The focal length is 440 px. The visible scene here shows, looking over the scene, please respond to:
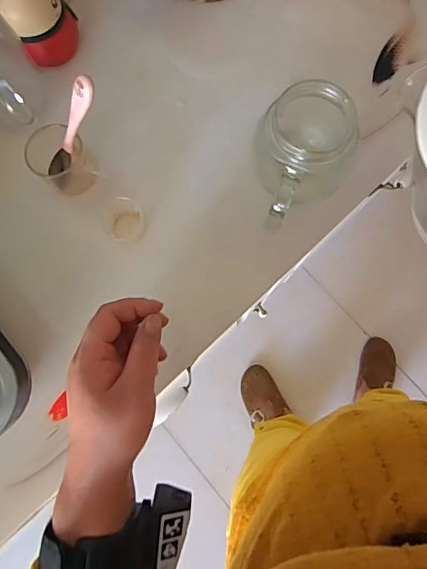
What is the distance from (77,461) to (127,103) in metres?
0.438

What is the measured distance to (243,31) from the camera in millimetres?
586

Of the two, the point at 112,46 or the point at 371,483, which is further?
the point at 112,46

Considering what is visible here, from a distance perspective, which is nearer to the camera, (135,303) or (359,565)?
(359,565)

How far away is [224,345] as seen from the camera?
131.1cm

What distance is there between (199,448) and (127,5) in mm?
1094

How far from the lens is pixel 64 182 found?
17.42 inches

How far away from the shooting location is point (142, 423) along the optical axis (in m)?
0.338

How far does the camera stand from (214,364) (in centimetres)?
130.7

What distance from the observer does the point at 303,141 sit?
43.7 centimetres

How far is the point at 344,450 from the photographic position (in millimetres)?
354

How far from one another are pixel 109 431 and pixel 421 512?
0.206m

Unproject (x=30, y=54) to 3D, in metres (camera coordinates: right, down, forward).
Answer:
(-0.186, -0.237, 0.434)

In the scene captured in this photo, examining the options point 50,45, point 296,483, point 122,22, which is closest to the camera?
point 296,483

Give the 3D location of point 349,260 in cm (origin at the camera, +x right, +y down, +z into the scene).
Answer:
(40.1, -7.8, 128.3)

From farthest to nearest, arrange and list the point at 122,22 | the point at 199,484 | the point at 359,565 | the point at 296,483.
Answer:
the point at 199,484
the point at 122,22
the point at 296,483
the point at 359,565

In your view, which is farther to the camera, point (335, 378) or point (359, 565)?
point (335, 378)

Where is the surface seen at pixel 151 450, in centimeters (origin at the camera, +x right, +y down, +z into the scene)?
(-15.5, 41.7, 122.6)

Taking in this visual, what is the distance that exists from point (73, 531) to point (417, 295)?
1147mm

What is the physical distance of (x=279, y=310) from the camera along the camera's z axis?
4.362 ft

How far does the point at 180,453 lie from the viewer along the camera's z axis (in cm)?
125.7

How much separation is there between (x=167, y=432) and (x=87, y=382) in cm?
99.0
